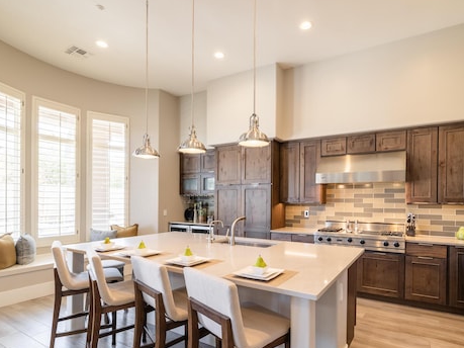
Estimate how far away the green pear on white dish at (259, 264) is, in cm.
180.1
